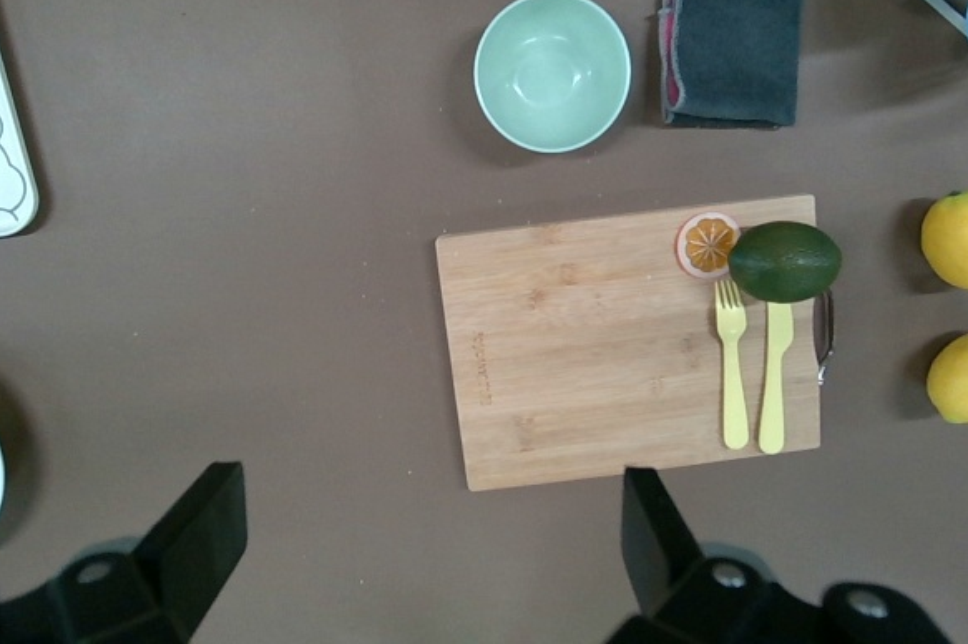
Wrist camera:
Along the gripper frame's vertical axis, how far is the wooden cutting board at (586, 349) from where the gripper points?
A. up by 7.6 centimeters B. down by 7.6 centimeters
B. down by 7.6 centimeters
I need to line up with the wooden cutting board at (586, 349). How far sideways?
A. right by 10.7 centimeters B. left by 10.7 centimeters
A. right by 10.7 centimeters
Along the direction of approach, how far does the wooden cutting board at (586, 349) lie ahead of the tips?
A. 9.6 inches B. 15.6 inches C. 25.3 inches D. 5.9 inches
B. 15.6 inches
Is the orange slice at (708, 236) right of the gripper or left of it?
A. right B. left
A. right
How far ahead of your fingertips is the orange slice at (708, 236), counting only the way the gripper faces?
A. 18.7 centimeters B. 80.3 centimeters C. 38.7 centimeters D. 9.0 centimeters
C. 38.7 centimeters
